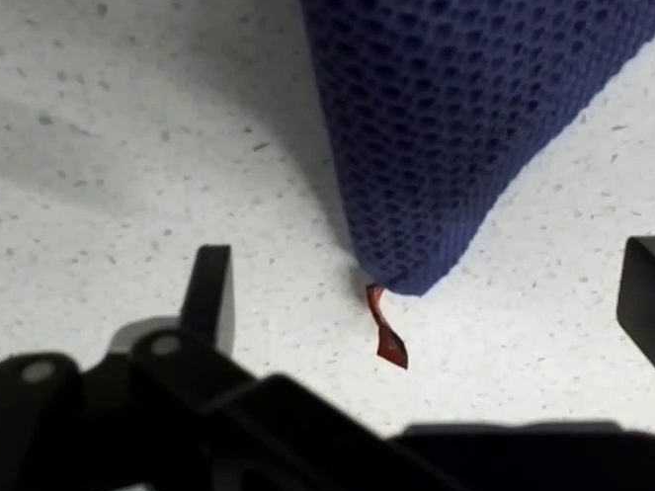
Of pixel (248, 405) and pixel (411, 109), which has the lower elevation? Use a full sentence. The one that's lower is pixel (411, 109).
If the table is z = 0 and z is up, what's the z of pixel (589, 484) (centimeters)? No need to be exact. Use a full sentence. Relative to the table, the height of pixel (589, 484) is 11 cm.
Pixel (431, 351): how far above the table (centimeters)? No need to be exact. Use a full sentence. Measured up from the table, pixel (431, 351) is at 0 cm.
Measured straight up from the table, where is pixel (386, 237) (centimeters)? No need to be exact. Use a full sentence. Measured up from the table, pixel (386, 237) is at 2 cm.
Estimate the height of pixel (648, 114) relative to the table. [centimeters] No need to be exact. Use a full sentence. Measured up from the table, pixel (648, 114) is at 0 cm.
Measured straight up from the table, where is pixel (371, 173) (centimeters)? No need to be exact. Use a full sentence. Measured up from the table, pixel (371, 173) is at 2 cm.
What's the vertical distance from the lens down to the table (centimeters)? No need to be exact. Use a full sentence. The camera is 14 cm above the table.
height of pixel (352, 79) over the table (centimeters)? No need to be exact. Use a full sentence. Pixel (352, 79) is 2 cm above the table.
